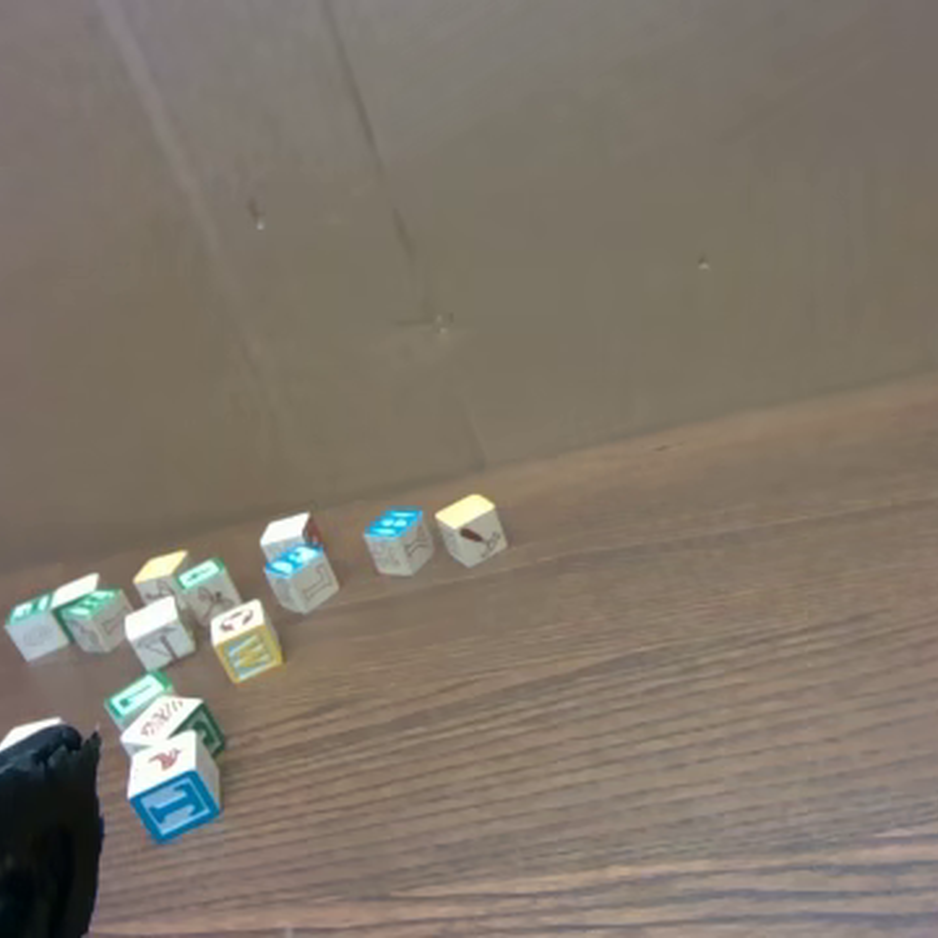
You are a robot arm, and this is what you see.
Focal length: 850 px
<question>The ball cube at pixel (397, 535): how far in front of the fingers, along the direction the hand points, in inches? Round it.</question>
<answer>approx. 15 in</answer>
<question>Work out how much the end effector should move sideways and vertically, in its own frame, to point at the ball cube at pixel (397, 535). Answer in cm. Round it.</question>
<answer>left: 10 cm; down: 19 cm</answer>
